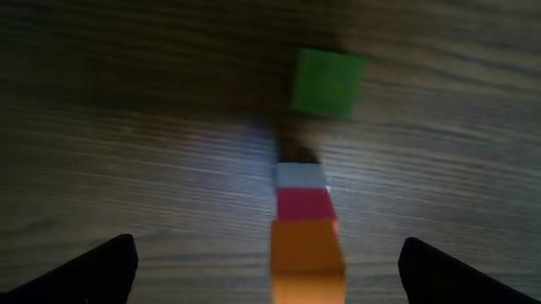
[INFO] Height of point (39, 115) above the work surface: 0.0 cm
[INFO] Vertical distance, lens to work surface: 14.6 cm
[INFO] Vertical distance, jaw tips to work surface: 7.1 cm
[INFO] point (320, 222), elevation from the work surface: 5.4 cm
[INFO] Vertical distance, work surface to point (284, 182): 2.3 cm
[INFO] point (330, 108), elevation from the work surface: 2.6 cm
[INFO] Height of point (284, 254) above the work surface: 7.0 cm
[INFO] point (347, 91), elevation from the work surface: 2.6 cm
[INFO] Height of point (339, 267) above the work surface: 7.5 cm
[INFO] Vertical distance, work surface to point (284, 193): 3.2 cm
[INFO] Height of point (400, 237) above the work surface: 0.0 cm
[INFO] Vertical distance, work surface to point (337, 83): 2.6 cm
